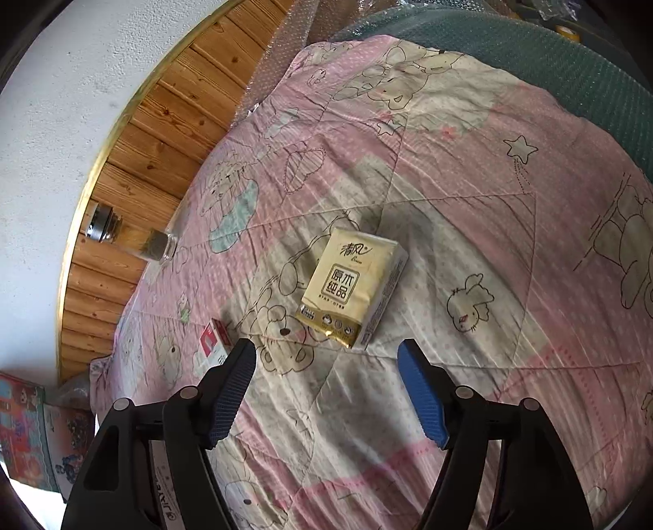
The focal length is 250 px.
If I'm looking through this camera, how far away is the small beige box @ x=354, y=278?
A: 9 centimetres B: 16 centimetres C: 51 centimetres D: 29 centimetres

B

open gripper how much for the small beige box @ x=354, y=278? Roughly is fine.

6 centimetres

